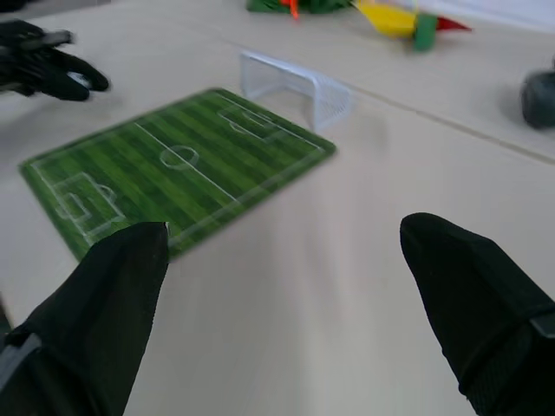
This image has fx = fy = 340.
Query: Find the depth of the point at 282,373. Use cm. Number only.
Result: 17.9
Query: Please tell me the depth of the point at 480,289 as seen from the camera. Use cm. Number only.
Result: 6.7
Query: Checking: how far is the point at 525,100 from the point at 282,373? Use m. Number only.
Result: 0.361
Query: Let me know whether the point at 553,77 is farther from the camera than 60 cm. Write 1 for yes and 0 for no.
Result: 0
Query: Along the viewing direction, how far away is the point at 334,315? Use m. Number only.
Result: 0.202
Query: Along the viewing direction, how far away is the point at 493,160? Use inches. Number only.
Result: 12.0
